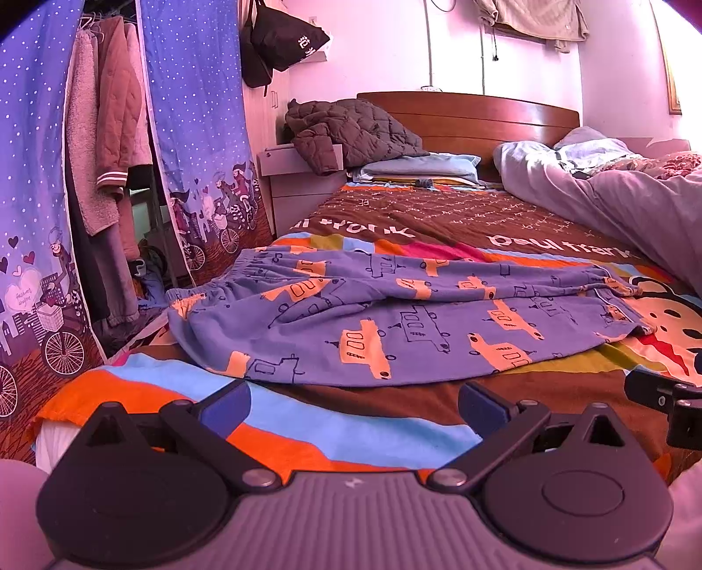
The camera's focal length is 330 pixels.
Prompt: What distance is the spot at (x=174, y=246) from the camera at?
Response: I'd estimate 36.0 inches.

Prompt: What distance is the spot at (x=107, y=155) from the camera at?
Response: I'd estimate 21.0 inches.

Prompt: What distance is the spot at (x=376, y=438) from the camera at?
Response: I'd estimate 7.6 inches.

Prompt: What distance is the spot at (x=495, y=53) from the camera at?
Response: I'd estimate 58.4 inches.

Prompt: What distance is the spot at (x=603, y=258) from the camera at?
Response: I'd estimate 21.9 inches.

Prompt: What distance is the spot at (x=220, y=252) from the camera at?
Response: I'd estimate 41.0 inches.

